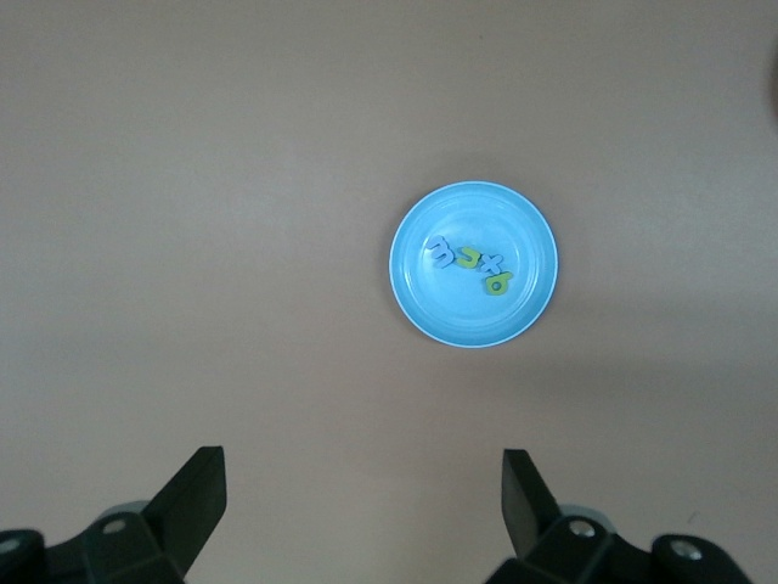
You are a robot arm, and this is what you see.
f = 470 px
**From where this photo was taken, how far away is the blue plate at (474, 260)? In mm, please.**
578 mm

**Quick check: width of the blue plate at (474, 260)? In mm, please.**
199 mm

